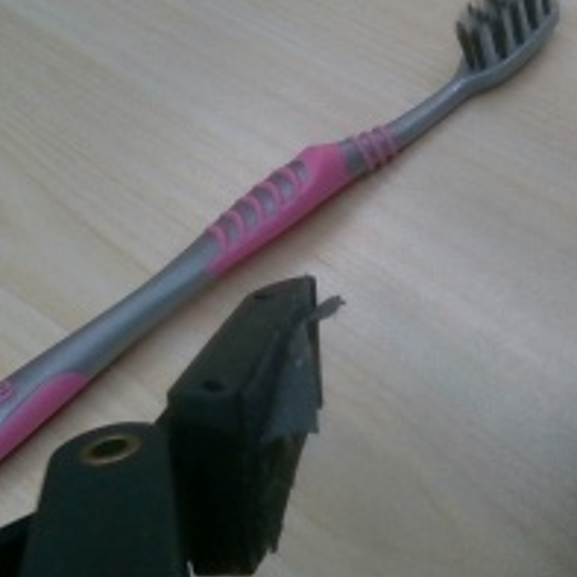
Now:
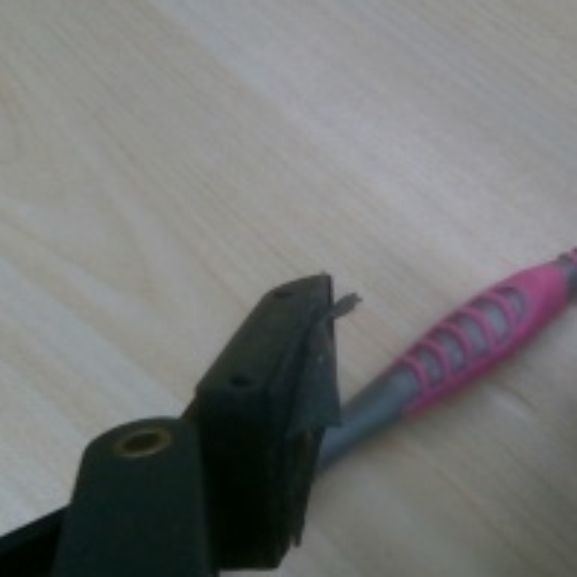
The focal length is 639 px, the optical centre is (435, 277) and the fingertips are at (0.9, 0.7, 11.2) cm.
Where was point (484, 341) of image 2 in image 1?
[274, 206]
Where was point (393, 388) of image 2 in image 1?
[200, 253]
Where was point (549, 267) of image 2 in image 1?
[331, 146]
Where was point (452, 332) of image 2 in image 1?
[249, 203]
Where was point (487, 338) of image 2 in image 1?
[277, 203]
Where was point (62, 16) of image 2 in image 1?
out of view
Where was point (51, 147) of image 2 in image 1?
out of view
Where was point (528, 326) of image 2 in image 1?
[312, 193]
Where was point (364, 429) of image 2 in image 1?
[173, 289]
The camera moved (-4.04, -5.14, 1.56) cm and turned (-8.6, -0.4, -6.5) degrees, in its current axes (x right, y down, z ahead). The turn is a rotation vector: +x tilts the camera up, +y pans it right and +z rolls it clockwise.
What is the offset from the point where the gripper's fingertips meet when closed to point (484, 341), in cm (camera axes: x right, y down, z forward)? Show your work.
Same point in image 1: (274, 206)
Lens distortion: small
With the camera's turn undone = (274, 206) rotated by (8.6, 0.4, 6.5) degrees = (289, 89)
Parallax in y = 89 − 341 = -252 px
Pixels from centre = 89 − 277 = -188 px
Depth = (focal length × move down − pixels from centre × move ahead) / parallax = (639 × (-5.14) − (-188) × 1.56) / (-252) = (-3284.46 − (-293.28)) / (-252) = -2991.18 / (-252) = 11.9 cm
Right of the camera = (x − centre x) × depth / focal length = (484 − 435) × 11.9 / 639 = 0.9 cm
Down from the camera = (y − centre y) × depth / focal length = (341 − 277) × 11.9 / 639 = 1.2 cm
Offset = (right, down, depth) − fingertips = (0.9, 1.2, 11.9) − (0.9, 0.7, 11.2) = (0.0, 0.5, 0.7) cm
Would the fingertips close on that exact spot? yes
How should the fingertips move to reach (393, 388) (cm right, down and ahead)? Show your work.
Same point in image 1: (200, 253)
Lens distortion: small
With the camera's turn undone = (200, 253) rotated by (8.6, 0.4, 6.5) degrees = (210, 129)
Parallax in y = 129 − 388 = -259 px
Pixels from centre = 129 − 277 = -148 px
Depth = (focal length × move down − pixels from centre × move ahead) / parallax = (639 × (-5.14) − (-148) × 1.56) / (-259) = (-3284.46 − (-230.88)) / (-259) = -3053.58 / (-259) = 11.8 cm
Right of the camera = (x − centre x) × depth / focal length = (393 − 435) × 11.8 / 639 = -0.8 cm
Down from the camera = (y − centre y) × depth / focal length = (388 − 277) × 11.8 / 639 = 2.0 cm
Offset = (right, down, depth) − fingertips = (-0.8, 2.0, 11.8) − (0.9, 0.7, 11.2) = (-1.7, 1.3, 0.6) cm
Would the fingertips close on that exact spot? maybe
